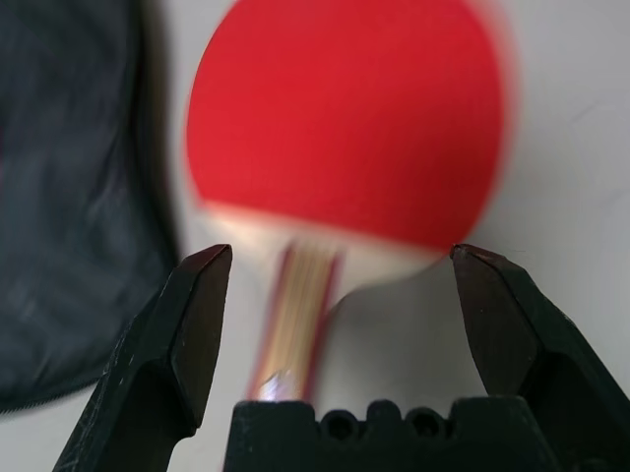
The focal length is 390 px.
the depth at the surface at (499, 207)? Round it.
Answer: Its depth is about 18 cm.
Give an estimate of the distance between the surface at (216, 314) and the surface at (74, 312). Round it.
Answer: Around 11 cm, point to point.
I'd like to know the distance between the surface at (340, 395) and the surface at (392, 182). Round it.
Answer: Somewhere around 10 cm.
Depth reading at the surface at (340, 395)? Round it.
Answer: 17 cm.
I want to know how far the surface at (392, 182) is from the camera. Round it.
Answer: Around 17 cm.
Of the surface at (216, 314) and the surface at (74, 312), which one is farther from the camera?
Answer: Looks like the surface at (74, 312).
